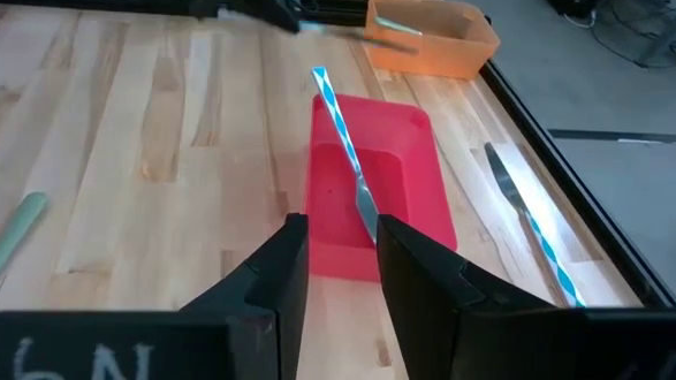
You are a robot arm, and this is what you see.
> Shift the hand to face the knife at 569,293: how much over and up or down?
Just 22.8 cm right and 17.5 cm down.
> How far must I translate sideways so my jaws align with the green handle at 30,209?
Looks like 26.0 cm left.
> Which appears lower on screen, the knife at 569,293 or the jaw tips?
In the picture, the knife at 569,293 appears lower than the jaw tips.
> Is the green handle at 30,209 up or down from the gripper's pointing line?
You'd move down.
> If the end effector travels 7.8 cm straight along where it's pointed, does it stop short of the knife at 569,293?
Yes
